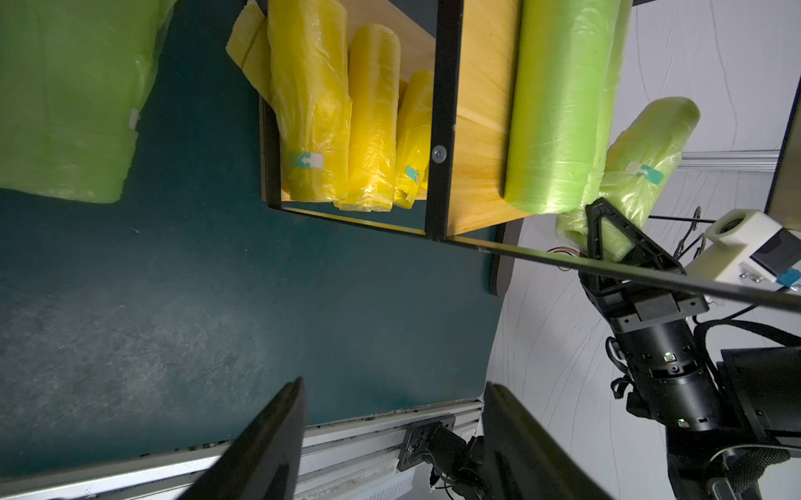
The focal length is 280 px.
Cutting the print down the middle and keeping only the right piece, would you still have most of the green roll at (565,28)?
Yes
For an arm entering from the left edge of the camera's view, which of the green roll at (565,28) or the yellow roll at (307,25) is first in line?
The yellow roll
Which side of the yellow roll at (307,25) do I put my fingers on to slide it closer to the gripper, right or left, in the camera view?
Left
